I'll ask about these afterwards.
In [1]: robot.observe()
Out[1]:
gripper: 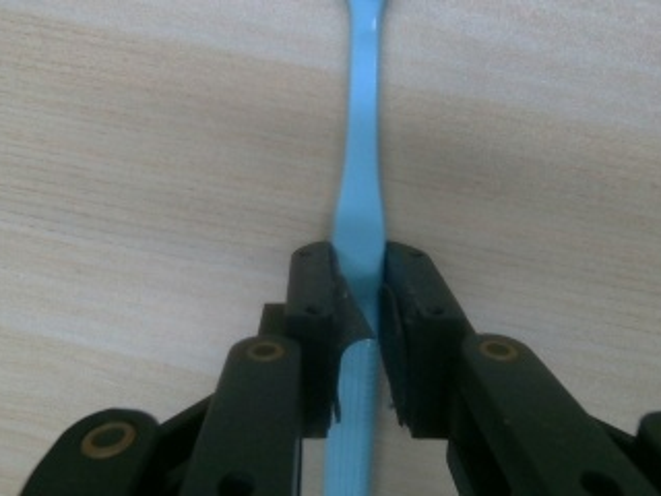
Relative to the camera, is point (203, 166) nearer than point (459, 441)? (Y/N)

N

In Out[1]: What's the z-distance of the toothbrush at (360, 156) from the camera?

10.5 cm

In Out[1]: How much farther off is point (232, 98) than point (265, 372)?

4.3 cm

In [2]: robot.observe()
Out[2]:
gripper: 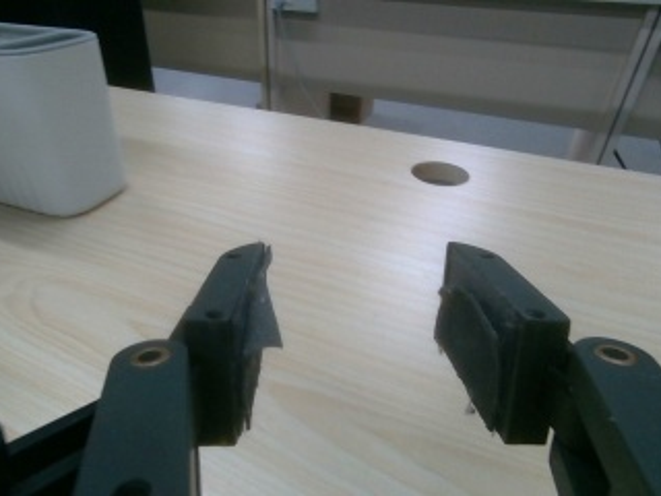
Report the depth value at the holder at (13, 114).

26.8 cm

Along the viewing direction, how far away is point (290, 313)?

24.6 cm

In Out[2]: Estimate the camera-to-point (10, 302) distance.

24.1 cm

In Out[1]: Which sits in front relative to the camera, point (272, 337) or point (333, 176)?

point (272, 337)

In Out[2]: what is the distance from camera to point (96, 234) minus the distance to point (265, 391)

9.6 cm

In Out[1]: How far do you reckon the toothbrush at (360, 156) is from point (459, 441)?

6.3 cm

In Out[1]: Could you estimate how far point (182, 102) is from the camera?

10.8 cm

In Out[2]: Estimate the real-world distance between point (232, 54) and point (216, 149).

144.5 cm

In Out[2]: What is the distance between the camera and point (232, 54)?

168.9 cm

